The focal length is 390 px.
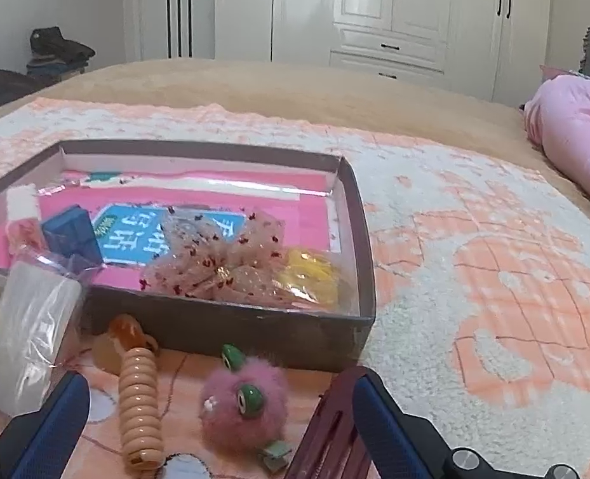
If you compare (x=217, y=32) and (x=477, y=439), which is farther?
(x=217, y=32)

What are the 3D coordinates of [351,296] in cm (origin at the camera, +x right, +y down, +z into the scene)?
(3.3, 3.2, 22.1)

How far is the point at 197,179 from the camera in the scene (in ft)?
1.207

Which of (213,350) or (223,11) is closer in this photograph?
(213,350)

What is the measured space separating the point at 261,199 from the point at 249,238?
0.394ft

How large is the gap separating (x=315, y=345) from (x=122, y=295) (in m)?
0.097

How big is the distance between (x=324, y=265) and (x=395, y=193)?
185 mm

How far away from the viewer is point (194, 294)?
194mm

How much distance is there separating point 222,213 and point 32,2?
2.569 m

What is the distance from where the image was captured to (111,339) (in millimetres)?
176

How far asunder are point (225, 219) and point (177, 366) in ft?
0.495

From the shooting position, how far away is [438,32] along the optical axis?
2276 mm

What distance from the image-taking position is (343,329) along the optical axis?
0.179m

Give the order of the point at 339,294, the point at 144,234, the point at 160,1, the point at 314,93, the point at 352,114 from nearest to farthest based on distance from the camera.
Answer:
the point at 339,294, the point at 144,234, the point at 352,114, the point at 314,93, the point at 160,1

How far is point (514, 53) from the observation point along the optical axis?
2.235 metres

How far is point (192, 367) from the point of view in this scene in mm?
183

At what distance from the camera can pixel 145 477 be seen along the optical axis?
0.126m

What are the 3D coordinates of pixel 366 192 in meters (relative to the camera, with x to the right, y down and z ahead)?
(0.072, -0.048, 0.389)

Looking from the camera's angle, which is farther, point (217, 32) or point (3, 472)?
point (217, 32)

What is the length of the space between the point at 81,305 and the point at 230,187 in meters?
0.217

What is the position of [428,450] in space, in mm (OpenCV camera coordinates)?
(33, 47, 77)

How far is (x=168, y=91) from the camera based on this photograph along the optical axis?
0.787 m

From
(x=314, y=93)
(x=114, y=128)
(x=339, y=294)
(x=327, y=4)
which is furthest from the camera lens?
(x=327, y=4)
